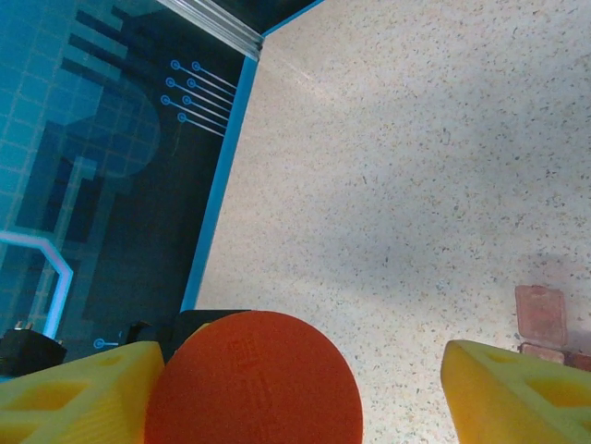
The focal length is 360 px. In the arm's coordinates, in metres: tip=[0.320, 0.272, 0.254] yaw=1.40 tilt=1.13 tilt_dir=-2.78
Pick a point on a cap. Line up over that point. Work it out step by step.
Cap: pixel (251, 385)
Where the gripper would land: (570, 377)
Error right in the image ≈ -0.011 m
Error up in the image ≈ -0.006 m
Image right, in the arm's axes = (cos(yaw), sin(yaw)) = (cos(1.40), sin(1.40)) = (0.170, 0.985)
Image up, in the arm's axes = (-sin(yaw), cos(yaw)) = (-0.985, 0.170)
Move = error right × image right + error up × image up = -0.011 × (0.170, 0.985) + (-0.006) × (-0.985, 0.170) = (0.004, -0.012) m
Target = tip + move = (0.320, 0.272) + (0.004, -0.012) = (0.324, 0.260) m
Distance to move = √(0.004² + (-0.012)²) = 0.013 m
Lined up before moving (within 0.02 m)? 0.013 < 0.02, so yes
